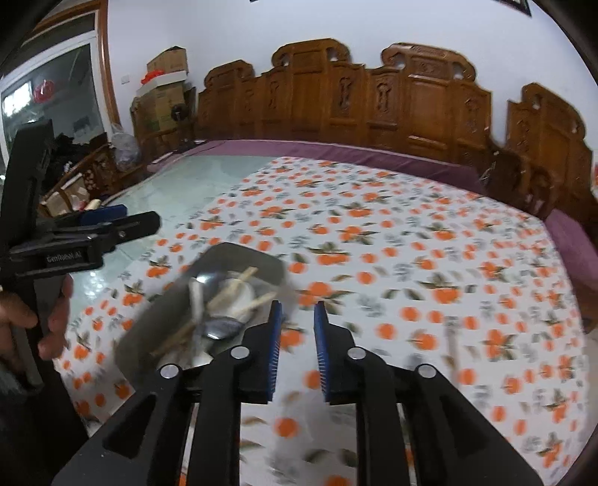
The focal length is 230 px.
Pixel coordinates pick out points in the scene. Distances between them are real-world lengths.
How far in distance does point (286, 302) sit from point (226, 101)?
1.747 meters

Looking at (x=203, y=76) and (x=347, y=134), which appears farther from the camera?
(x=203, y=76)

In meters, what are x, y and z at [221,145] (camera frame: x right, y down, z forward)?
(-0.523, -0.733, 1.402)

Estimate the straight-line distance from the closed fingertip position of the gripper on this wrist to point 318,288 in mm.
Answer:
163

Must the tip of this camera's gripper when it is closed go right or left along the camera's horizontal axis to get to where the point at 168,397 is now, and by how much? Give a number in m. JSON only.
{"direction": "left", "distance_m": 0.039}

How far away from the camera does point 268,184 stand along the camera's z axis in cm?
54.1

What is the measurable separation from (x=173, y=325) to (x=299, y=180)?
428 mm

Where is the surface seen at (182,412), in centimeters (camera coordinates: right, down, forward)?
(-3.5, 4.9, 5.2)

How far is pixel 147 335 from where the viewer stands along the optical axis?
21.5cm

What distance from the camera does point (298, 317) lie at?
26.0 centimetres

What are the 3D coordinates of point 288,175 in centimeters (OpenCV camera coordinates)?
(-2.4, -19.9, 57.4)

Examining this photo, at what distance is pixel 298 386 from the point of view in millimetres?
198

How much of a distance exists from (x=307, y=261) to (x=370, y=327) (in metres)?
0.132

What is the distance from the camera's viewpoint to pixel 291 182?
1.766ft

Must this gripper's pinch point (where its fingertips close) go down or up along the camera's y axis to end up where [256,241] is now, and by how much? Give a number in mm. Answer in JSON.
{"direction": "up", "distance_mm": 55}

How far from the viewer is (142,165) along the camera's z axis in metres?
1.444

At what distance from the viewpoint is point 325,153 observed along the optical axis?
103.1 centimetres

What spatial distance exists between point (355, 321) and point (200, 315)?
0.176 metres

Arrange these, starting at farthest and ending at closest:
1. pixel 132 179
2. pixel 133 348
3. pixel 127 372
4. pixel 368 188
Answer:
1. pixel 132 179
2. pixel 368 188
3. pixel 133 348
4. pixel 127 372

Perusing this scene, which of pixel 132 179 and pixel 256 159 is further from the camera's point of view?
pixel 132 179

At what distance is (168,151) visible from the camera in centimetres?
149.4

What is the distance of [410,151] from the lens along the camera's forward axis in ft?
3.263

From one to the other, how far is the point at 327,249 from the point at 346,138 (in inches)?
40.83

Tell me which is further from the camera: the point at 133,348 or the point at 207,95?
the point at 207,95

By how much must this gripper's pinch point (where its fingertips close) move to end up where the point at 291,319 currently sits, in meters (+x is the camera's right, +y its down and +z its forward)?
(-0.008, 0.041, 0.129)

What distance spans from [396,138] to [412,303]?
106.0 cm

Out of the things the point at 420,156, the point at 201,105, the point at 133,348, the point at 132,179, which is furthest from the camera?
the point at 201,105
